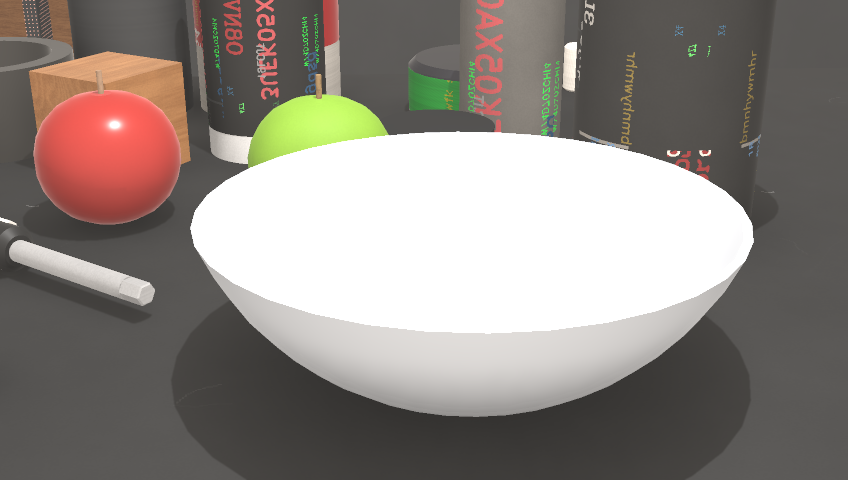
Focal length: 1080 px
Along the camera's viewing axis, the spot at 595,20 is 44.2 cm out.
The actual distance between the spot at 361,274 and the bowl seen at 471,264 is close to 4.4 cm.
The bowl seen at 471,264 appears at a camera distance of 41.8 cm.
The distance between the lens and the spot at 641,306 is 37.1 cm.
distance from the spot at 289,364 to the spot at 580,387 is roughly 10.9 cm
